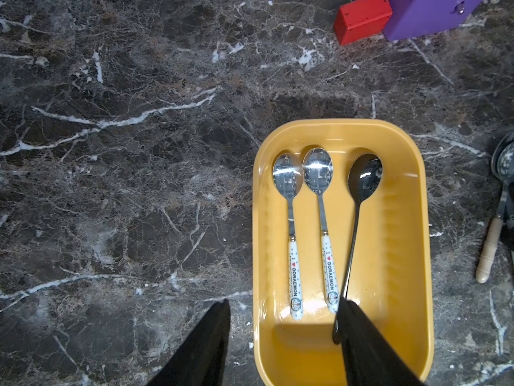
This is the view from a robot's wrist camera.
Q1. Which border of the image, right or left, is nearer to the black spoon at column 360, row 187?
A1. right

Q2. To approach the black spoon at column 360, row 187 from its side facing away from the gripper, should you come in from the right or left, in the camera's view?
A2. right

